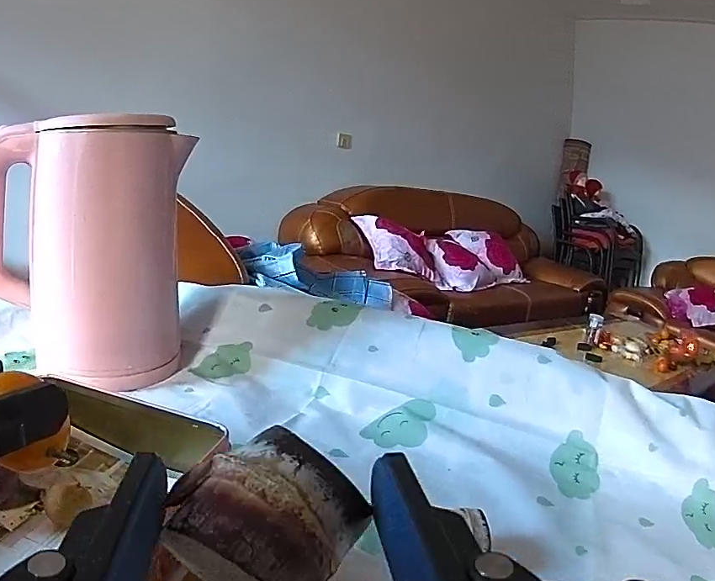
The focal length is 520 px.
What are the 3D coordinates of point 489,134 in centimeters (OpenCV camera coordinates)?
(104.2, -119.4, 376.2)

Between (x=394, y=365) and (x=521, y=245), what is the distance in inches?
132.17

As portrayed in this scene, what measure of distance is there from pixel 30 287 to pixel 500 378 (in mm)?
418

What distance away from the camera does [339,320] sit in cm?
48.2

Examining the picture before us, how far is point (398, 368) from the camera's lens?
1.450 ft

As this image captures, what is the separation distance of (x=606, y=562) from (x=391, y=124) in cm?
318.8

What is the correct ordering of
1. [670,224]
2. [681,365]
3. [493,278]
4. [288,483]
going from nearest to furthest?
[288,483] < [681,365] < [493,278] < [670,224]

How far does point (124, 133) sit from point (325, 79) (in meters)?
2.74

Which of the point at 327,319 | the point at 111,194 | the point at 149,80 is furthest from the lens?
the point at 149,80

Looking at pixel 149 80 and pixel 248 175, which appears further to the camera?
pixel 248 175

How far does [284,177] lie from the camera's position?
284.2 cm

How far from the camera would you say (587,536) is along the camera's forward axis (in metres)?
0.28

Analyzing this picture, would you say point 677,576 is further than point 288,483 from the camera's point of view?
Yes

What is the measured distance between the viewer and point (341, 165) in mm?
3045

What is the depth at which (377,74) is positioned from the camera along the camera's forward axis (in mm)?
3061

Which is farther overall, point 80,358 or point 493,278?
point 493,278

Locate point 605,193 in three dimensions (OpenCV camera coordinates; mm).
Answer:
(2227, -875, 4178)

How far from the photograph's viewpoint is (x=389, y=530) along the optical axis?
0.333ft

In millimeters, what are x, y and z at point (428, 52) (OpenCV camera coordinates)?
(536, -1621, 3262)

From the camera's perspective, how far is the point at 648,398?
0.39 m

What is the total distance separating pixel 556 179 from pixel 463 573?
4.81m

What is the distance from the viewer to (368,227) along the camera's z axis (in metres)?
2.67

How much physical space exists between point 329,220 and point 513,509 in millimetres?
2435
